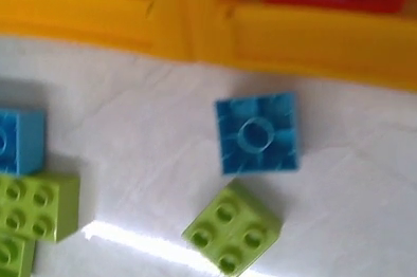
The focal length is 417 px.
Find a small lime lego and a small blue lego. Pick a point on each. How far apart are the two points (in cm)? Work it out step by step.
Small lime lego: pixel (232, 227), depth ≈ 18.0 cm
Small blue lego: pixel (257, 131), depth ≈ 17.0 cm
Difference across the image ≈ 4.2 cm
Depth difference = 18.0 − 17.0 = 1.0 cm
Distance = √(difference across the image² + depth difference²) = √(4.2² + 1.0²) = 4.3 cm
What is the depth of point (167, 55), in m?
0.160
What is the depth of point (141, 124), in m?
0.205
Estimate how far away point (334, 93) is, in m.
0.177
